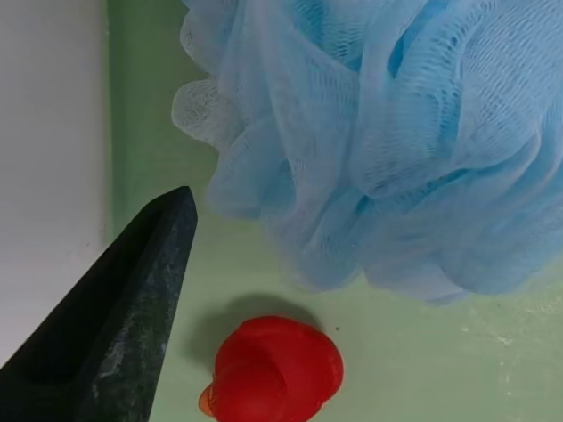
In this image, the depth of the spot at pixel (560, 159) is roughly 13.0 cm.
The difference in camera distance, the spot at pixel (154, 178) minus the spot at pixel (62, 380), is 15.8 cm.
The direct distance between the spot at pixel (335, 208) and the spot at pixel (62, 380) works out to 8.3 cm.
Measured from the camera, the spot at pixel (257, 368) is 20.8 cm away.
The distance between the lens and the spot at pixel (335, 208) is 14.6 cm.
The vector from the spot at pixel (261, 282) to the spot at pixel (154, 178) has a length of 5.9 cm.
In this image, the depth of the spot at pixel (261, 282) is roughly 23.8 cm.
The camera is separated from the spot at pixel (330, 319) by 23.8 cm.
